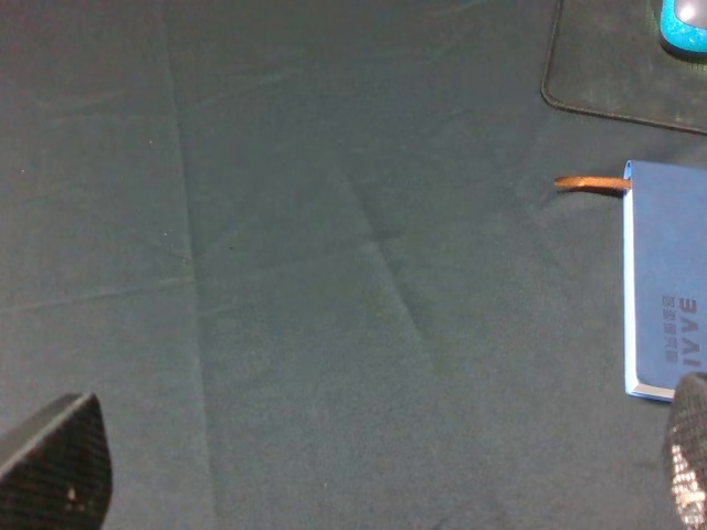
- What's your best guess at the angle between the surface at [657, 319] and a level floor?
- about 1 degree
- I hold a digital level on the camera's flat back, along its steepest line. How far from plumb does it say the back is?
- about 58 degrees
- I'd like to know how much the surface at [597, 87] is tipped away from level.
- about 0 degrees
